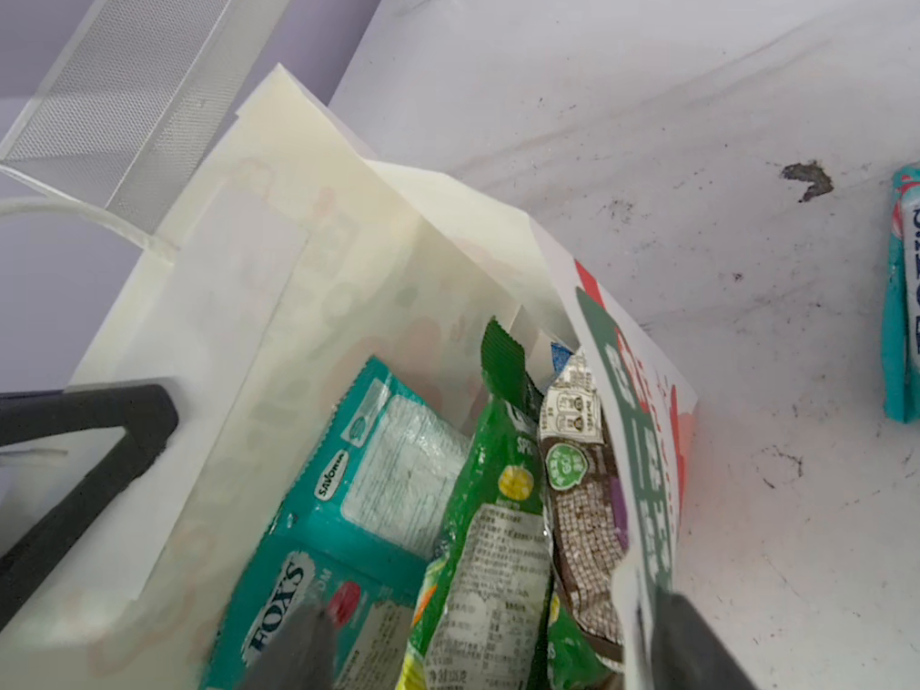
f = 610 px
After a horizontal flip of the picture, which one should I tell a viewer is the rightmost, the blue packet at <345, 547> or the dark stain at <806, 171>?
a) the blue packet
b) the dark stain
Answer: a
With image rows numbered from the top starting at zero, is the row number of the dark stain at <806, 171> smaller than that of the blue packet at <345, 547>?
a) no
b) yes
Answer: b
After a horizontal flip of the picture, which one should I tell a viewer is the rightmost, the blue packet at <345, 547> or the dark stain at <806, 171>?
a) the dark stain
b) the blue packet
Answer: b
